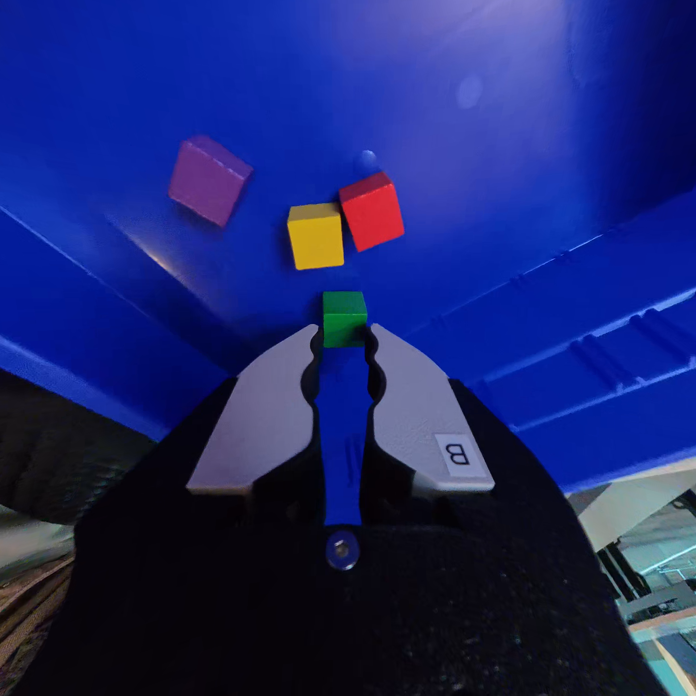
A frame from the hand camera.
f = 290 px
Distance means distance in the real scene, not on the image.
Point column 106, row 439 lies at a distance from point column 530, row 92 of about 292 mm.
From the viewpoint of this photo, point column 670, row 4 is 97 mm away.
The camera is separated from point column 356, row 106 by 106 mm.
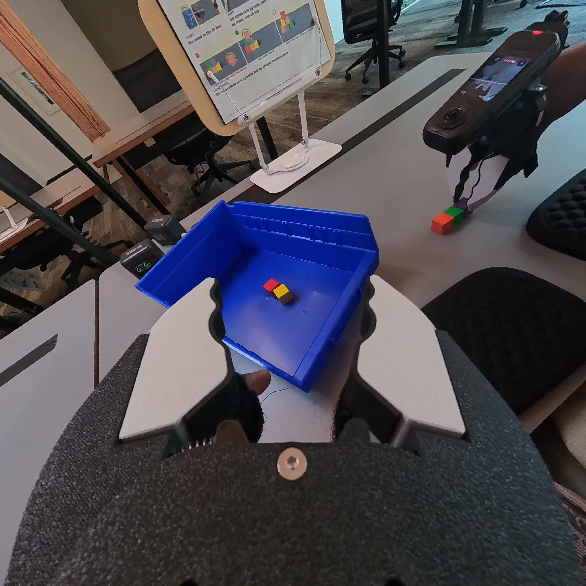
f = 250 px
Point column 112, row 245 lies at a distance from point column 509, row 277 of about 2635 mm.
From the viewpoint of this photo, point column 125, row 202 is 1382 mm away.
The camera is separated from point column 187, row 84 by 454 mm.
